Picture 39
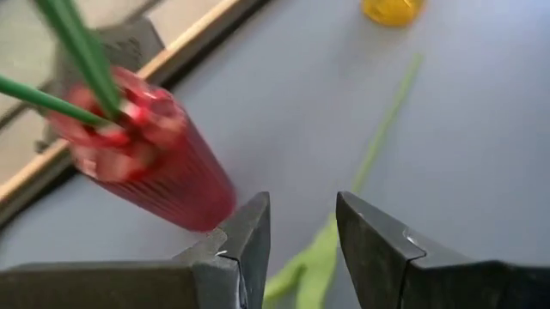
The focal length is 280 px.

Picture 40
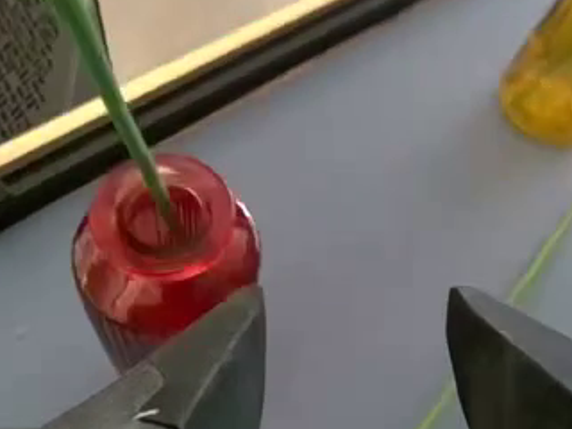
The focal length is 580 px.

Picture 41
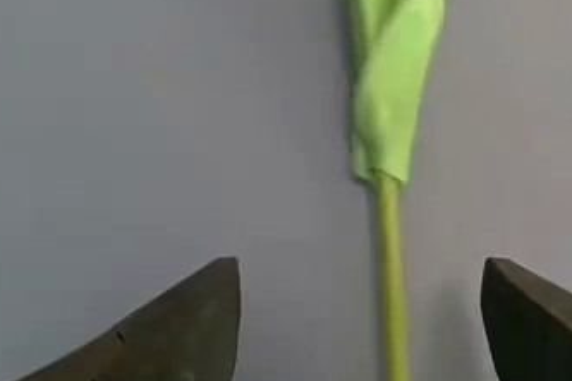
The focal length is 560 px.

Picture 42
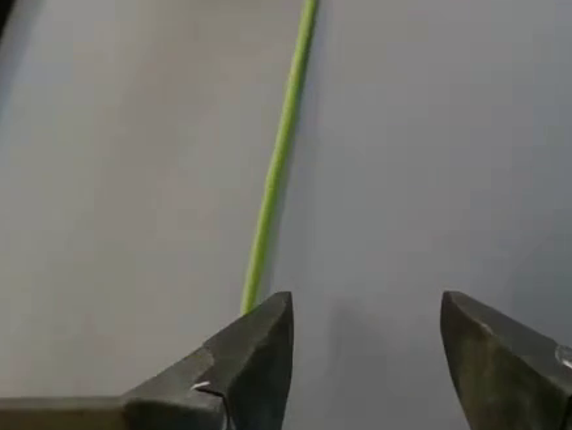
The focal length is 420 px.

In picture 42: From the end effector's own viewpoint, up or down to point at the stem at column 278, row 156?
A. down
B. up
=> B. up
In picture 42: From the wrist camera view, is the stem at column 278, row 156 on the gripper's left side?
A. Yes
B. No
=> A. Yes
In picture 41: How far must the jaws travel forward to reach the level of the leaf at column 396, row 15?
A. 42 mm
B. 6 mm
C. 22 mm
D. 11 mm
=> A. 42 mm
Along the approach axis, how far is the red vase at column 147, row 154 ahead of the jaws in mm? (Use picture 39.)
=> 9 mm
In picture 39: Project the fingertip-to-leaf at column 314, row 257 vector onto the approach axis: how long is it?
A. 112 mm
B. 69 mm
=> B. 69 mm
